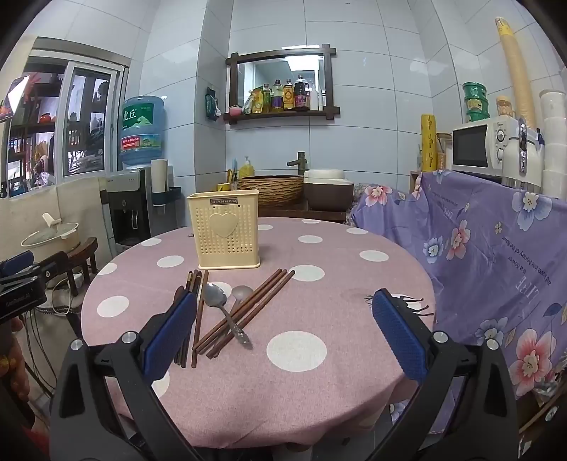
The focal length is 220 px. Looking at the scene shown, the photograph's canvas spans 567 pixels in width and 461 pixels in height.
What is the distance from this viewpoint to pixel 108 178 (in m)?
0.894

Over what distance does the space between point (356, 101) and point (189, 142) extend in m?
1.071

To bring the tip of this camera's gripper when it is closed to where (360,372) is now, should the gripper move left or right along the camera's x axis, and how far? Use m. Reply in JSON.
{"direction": "right", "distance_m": 0.083}

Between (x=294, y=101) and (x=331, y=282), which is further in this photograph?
(x=294, y=101)

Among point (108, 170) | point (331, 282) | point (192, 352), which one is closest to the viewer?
point (192, 352)

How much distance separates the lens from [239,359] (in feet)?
0.712

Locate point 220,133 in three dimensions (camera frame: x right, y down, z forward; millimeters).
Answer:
(-434, -648, 1345)

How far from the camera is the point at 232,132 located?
1.407 meters

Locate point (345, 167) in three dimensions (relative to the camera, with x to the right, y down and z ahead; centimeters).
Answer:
(40.1, -40.0, 134.8)

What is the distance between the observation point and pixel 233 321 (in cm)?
26.5

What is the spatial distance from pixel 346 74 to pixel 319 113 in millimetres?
372

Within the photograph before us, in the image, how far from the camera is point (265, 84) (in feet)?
3.987

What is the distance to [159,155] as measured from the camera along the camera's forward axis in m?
1.046

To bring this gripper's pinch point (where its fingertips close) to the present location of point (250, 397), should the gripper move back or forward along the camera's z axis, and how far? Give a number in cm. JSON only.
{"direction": "forward", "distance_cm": 3.6}

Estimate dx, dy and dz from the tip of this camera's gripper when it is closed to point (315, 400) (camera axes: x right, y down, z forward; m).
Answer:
(0.030, 0.129, 0.031)

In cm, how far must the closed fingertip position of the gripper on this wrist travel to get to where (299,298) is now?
22.5

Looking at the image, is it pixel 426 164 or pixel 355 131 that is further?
pixel 355 131

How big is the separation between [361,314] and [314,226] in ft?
1.543

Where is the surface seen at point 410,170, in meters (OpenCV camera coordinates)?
(0.855, -0.396, 1.262)

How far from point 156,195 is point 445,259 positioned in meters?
1.349

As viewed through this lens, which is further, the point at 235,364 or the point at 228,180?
the point at 228,180

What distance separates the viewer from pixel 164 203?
97.6 centimetres

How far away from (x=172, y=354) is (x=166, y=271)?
1.356ft

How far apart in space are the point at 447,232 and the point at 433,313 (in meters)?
0.712

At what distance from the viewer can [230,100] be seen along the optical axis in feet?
4.328

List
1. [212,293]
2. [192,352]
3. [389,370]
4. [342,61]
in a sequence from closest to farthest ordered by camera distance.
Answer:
[389,370] → [192,352] → [212,293] → [342,61]

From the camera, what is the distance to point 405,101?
1.126 m
